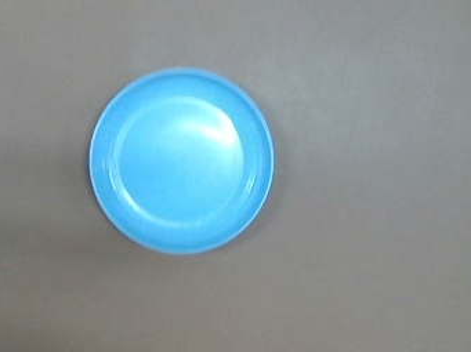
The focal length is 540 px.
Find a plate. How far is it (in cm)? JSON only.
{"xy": [181, 144], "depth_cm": 58.6}
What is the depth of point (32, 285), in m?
0.61
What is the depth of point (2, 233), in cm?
60.4
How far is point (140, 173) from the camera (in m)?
0.59
